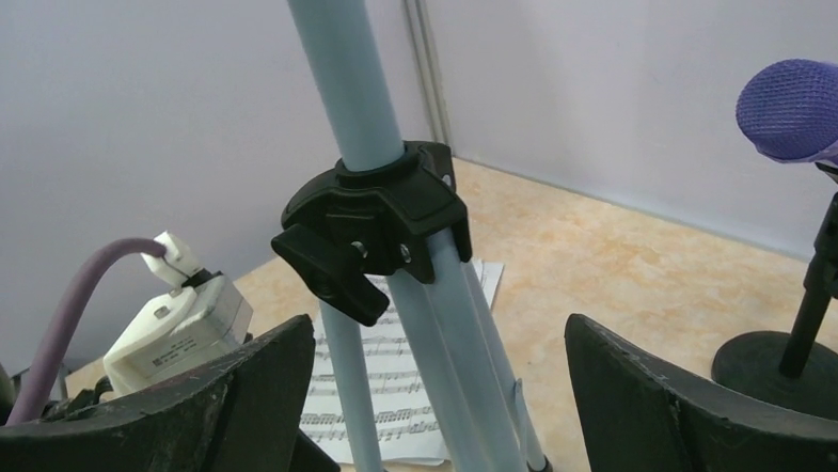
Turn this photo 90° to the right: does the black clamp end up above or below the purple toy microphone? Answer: above
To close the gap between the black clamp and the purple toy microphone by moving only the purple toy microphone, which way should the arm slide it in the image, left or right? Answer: left
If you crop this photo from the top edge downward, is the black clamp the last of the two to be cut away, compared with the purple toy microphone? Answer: yes
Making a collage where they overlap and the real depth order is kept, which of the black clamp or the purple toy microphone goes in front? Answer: the black clamp
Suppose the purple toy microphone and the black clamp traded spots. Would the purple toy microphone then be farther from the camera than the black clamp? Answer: no
